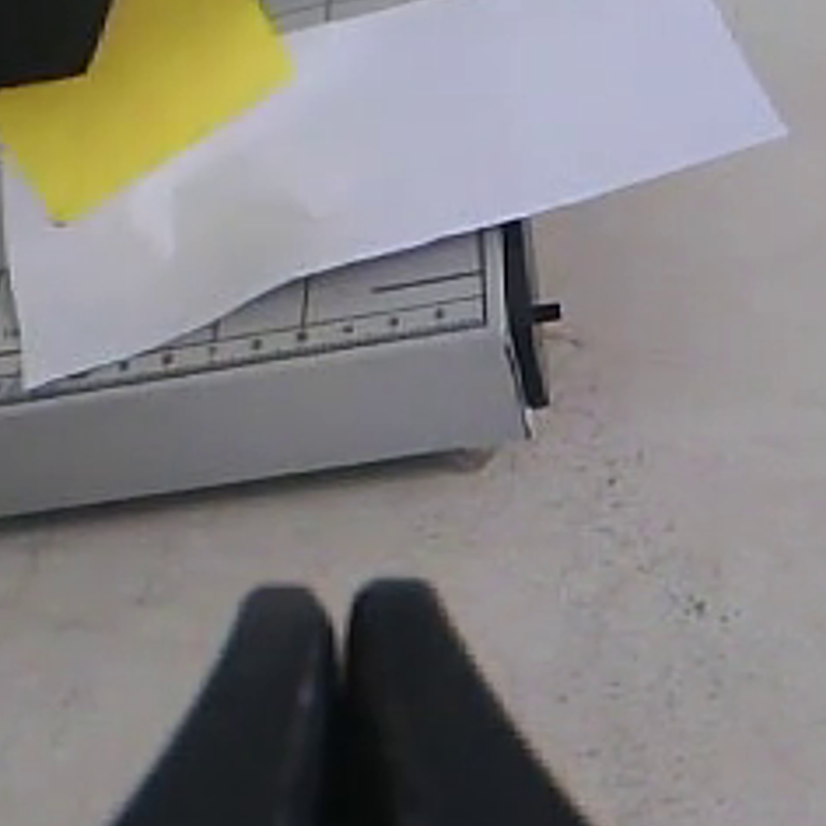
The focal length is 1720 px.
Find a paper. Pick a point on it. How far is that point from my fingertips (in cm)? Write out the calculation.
Where the fingertips would meet: at (340, 705), depth ≈ 12.0 cm
Paper: at (544, 89), depth ≈ 39.9 cm
Ahead = object depth − fingertip depth = 39.9 − 12.0 = 27.9 cm
Right of the fingertips ≈ 4.6 cm
Down from the fingertips ≈ -6.8 cm
Distance = √(ahead² + right² + down²) = √(27.9² + 4.6² + (-6.8)²) = 29.1 cm
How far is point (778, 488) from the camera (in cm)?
35.2
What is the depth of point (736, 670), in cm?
32.0
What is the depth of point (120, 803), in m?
0.33
